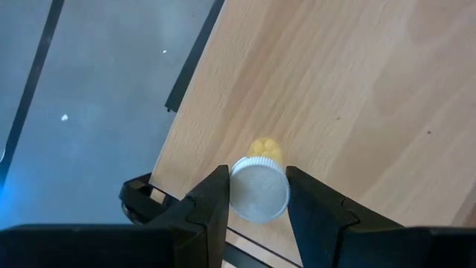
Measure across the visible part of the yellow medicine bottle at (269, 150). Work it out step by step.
True size ≈ 2.3 cm
Endpoints: (250, 144), (282, 154)
Size in pixels = √((282 - 250)² + (154 - 144)²) = 34 px
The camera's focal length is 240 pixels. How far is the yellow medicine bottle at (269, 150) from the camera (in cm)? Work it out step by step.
Distance = focal length · true size / size in pixels = 240 · 2.3 / 34 = 16.2 cm
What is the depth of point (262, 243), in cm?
17.3
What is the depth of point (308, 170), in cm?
16.4
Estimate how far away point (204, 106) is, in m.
0.17
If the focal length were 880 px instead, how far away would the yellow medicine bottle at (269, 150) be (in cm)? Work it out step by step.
Distance = focal length · true size / size in pixels = 880 · 2.3 / 34 = 59.5 cm
